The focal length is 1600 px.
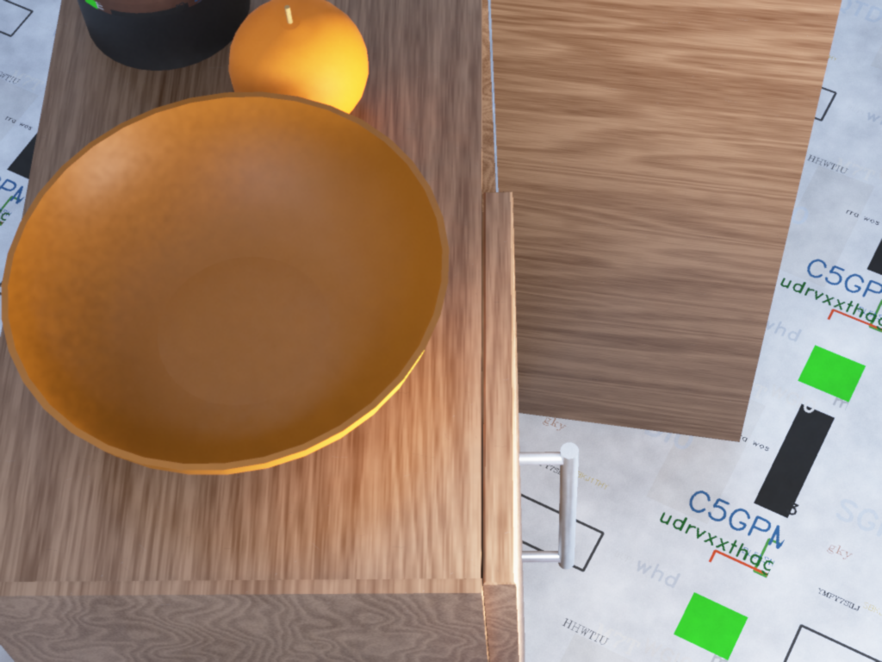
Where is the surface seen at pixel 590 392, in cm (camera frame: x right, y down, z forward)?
(12.6, 5.2, 135.1)

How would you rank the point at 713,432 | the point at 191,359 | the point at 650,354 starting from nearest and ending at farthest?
1. the point at 191,359
2. the point at 650,354
3. the point at 713,432

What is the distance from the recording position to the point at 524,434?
139.8 cm

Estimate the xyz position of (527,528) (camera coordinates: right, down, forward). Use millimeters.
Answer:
(73, 167, 1351)

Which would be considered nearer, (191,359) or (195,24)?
(191,359)

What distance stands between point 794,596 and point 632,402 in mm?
206

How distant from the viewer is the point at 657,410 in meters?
1.36

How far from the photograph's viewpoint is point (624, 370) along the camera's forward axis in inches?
51.50

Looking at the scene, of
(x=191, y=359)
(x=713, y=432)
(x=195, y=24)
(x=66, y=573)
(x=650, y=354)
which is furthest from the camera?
(x=713, y=432)

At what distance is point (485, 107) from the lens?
1041mm

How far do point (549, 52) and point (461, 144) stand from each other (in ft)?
0.72

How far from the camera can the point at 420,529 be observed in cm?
68.6

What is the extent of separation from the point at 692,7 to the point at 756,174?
0.533 feet

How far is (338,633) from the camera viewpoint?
714 mm

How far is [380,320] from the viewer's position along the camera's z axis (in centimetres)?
72.6

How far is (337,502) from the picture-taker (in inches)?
27.36

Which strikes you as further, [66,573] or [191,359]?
[191,359]

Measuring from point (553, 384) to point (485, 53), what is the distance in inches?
16.64

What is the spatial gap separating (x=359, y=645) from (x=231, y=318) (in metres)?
0.16

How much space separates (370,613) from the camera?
692 millimetres

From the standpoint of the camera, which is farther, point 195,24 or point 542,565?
point 542,565

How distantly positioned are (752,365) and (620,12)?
41.0cm

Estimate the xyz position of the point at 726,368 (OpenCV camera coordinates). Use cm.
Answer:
(22.8, 3.0, 127.7)
